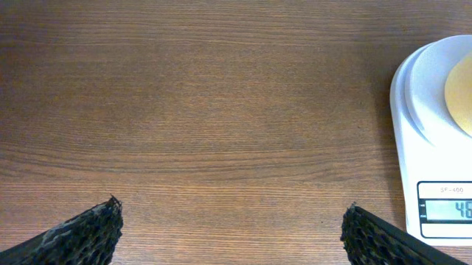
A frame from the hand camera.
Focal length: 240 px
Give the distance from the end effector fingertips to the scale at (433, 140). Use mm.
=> 248 mm
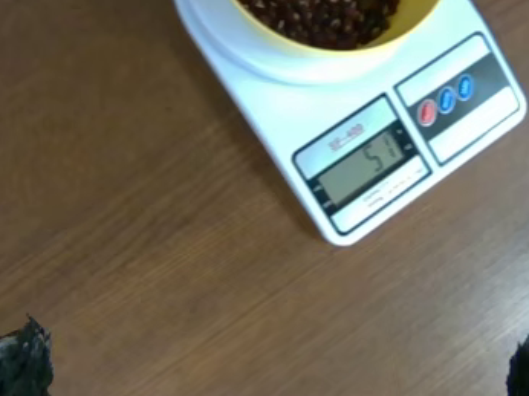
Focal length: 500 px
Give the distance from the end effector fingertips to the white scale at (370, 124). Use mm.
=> 208 mm
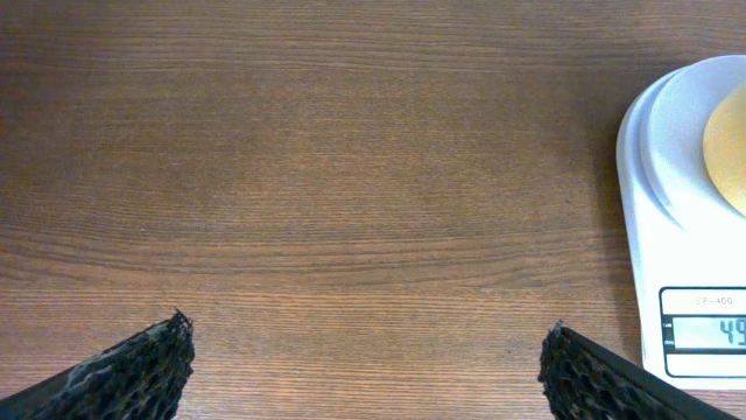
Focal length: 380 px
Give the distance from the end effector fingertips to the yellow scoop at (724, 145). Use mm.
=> 250 mm
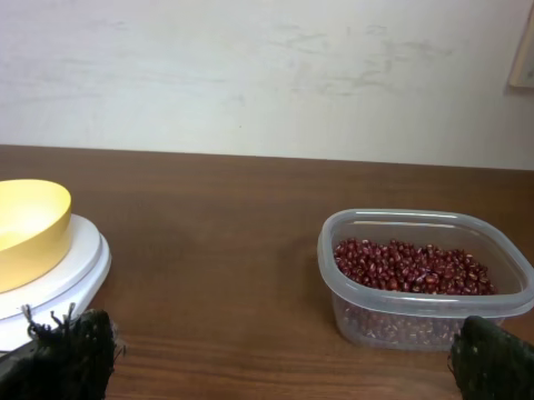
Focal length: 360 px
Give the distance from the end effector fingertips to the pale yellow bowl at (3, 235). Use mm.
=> 357 mm
